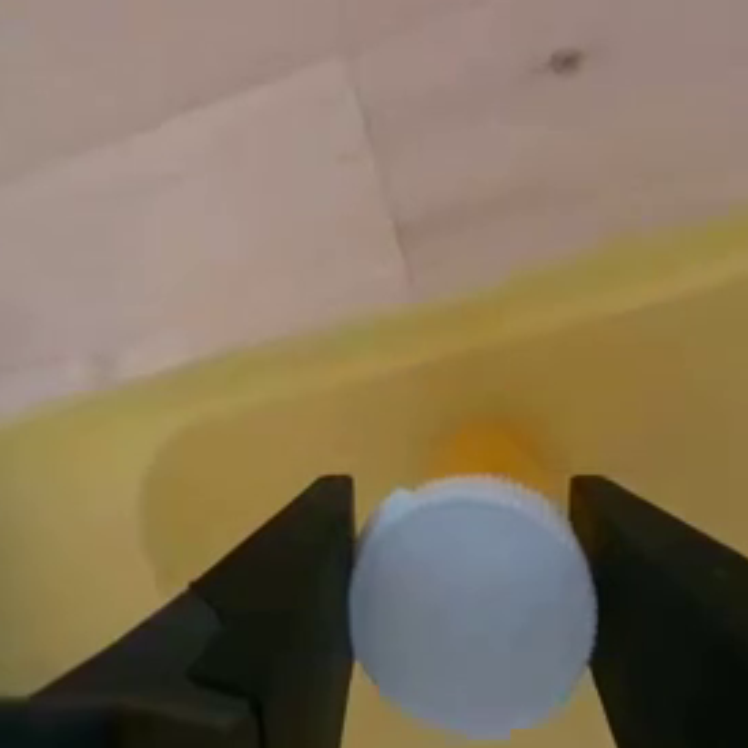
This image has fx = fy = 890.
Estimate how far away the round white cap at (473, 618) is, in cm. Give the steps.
Real span ≈ 2.6 cm
Opposite edges: (473, 479), (473, 735)
Span in the image = 735 - 479 = 256 px
Distance from the camera = focal length · real span / span in the image = 890 · 2.6 / 256 = 9.0 cm
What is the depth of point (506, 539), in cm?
9.0
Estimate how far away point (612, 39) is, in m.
0.14
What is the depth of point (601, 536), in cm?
9.2
